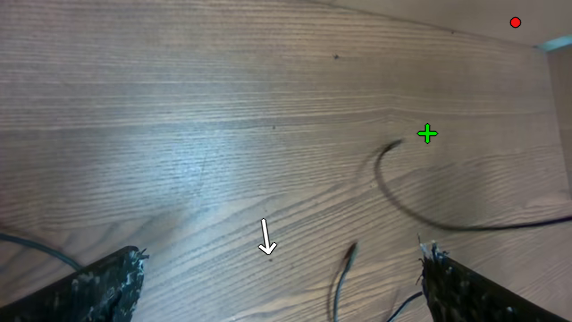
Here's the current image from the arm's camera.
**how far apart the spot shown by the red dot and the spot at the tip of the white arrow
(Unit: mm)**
The 3D distance between the spot shown by the red dot and the spot at the tip of the white arrow comes to 661 millimetres.

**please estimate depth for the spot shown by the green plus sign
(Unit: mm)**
The spot shown by the green plus sign has a depth from the camera of 499 millimetres.

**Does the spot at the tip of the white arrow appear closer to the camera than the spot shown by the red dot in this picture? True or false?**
true

